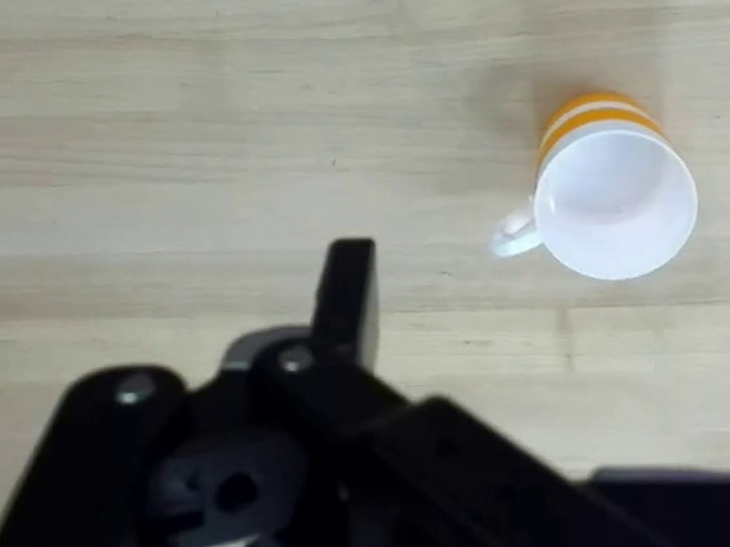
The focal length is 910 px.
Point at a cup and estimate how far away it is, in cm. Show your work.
Position in the image: (610, 211)
Opposite edges: (538, 165), (688, 237)
Span in pixels = √((688 − 538)² + (237 − 165)²) = 166 px
Actual span ≈ 7.7 cm
Depth = focal length × actual span ÷ span in pixels = 910 × 7.7 ÷ 166 = 42.2 cm
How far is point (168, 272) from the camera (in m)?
0.528
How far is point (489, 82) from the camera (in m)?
0.478
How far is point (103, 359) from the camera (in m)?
0.551
